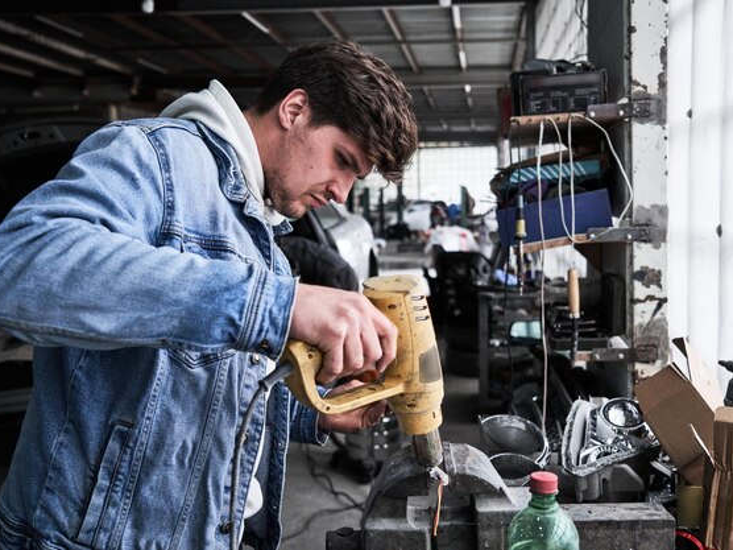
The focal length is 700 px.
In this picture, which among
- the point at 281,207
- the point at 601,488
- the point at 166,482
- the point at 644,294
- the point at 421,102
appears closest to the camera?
the point at 166,482

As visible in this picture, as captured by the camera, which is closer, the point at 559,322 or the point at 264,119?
the point at 264,119

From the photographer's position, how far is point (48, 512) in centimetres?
113

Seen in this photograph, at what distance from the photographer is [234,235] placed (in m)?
1.21

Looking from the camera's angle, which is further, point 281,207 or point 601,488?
point 601,488

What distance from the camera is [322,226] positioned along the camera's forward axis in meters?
5.65

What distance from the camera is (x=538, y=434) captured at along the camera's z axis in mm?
2052

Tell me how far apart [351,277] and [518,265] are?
149cm

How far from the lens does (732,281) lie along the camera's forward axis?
1.95 metres

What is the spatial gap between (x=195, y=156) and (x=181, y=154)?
3 cm

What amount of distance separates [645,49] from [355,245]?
396 centimetres

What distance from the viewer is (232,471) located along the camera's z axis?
114 cm

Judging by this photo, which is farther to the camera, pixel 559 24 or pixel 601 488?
pixel 559 24

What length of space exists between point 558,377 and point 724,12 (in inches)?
68.1

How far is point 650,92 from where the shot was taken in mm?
2436

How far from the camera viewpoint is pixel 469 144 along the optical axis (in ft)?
71.2

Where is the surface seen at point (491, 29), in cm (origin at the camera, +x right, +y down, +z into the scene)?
(153, -301, 861)

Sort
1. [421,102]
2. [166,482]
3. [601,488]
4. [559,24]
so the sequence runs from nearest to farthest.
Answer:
[166,482]
[601,488]
[559,24]
[421,102]

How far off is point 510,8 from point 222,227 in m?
7.37

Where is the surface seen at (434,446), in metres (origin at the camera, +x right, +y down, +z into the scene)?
(0.13, 0.32, 1.30)

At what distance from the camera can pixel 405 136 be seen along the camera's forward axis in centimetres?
137

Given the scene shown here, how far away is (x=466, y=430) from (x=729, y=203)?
9.34 feet

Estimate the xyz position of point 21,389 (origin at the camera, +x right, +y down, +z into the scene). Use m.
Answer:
(-1.80, 0.60, 3.69)
